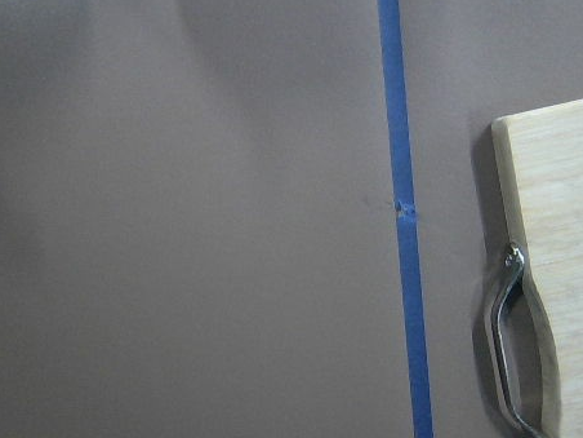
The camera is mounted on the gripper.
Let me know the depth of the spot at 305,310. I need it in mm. around 307 mm
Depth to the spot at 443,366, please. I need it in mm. around 313 mm
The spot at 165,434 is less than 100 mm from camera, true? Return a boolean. false
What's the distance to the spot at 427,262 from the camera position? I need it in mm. around 310 mm
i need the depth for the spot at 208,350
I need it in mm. around 304 mm
